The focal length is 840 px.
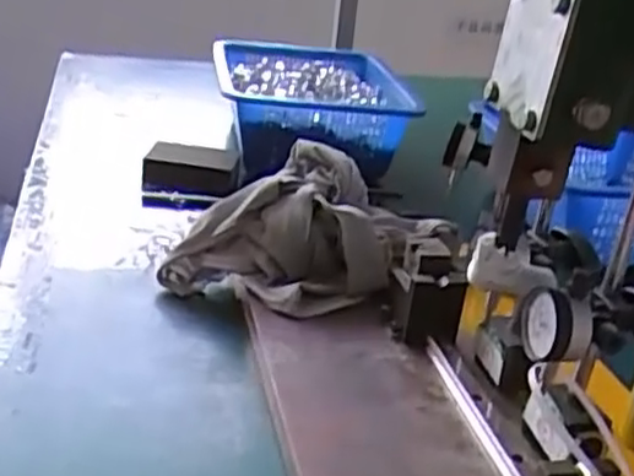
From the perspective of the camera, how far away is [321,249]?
0.712 meters

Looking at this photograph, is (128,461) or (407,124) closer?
(128,461)

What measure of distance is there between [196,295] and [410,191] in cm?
34.2

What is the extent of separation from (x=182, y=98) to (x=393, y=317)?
795 mm

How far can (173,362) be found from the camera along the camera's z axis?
0.600m

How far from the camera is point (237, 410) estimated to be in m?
0.548

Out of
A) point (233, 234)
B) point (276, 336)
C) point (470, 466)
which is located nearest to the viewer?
point (470, 466)

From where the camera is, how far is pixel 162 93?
1.350 meters

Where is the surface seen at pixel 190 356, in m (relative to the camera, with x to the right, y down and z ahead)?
(-0.092, 0.086, 0.609)

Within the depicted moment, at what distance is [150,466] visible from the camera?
488mm

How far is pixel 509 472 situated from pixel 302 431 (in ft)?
0.406

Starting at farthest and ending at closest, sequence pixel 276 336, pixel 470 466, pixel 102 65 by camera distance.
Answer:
pixel 102 65 → pixel 276 336 → pixel 470 466

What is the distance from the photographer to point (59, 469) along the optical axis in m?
0.478

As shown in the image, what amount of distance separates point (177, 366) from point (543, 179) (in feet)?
0.990

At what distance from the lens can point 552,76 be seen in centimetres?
37.8

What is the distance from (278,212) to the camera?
26.21 inches

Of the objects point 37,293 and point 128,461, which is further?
point 37,293

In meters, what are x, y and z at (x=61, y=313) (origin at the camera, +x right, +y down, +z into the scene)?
(-0.203, 0.060, 0.665)

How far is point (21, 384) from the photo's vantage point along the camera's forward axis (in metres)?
0.555

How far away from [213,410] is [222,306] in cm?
16.1

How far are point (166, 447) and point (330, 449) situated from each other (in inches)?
3.96

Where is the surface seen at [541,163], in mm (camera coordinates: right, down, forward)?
(109, -36, 409)

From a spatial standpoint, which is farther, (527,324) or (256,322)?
(256,322)
